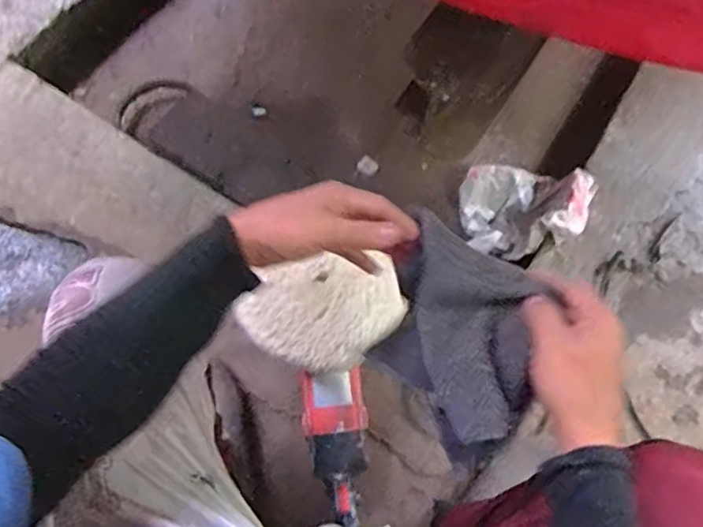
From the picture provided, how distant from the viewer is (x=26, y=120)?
106.6cm

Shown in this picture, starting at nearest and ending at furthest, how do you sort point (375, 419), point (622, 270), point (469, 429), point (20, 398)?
point (20, 398) → point (469, 429) → point (375, 419) → point (622, 270)

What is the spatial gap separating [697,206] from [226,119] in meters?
0.867

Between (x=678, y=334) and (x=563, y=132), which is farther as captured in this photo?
(x=563, y=132)

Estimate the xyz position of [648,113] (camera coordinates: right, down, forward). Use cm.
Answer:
(56.5, -28.5, 111.4)

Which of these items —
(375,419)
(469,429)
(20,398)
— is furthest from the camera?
(375,419)

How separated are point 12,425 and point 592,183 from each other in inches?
37.48

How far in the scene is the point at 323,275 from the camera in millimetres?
769

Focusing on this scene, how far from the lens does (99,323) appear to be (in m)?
0.432

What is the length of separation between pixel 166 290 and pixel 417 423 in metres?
0.530

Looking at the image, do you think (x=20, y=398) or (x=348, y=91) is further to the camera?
(x=348, y=91)

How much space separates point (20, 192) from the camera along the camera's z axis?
1.002 m

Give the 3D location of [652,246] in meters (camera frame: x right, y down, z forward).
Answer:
(0.516, -0.029, 1.001)

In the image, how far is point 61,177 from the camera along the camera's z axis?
3.324 feet

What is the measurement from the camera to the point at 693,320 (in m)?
0.966

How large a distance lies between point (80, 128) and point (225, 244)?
733mm

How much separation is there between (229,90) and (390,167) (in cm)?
37.9

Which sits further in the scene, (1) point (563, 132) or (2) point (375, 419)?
(1) point (563, 132)

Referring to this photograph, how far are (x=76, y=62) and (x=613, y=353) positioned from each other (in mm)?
1291

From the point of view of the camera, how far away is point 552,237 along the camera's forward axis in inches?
39.22

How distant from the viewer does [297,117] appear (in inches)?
49.35

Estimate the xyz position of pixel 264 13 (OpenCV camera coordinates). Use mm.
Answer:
(-197, -569, 1329)

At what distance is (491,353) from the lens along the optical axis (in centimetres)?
45.8
